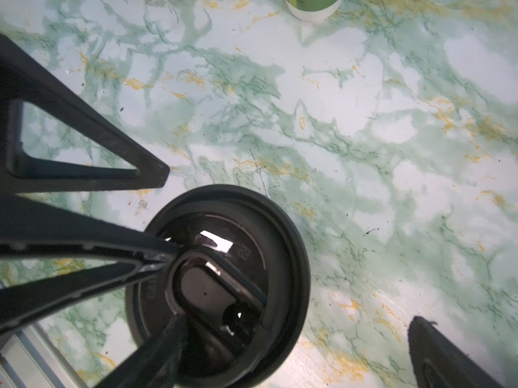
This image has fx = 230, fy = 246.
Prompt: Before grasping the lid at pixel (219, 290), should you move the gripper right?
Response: No.

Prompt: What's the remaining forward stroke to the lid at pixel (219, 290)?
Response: 7 millimetres.

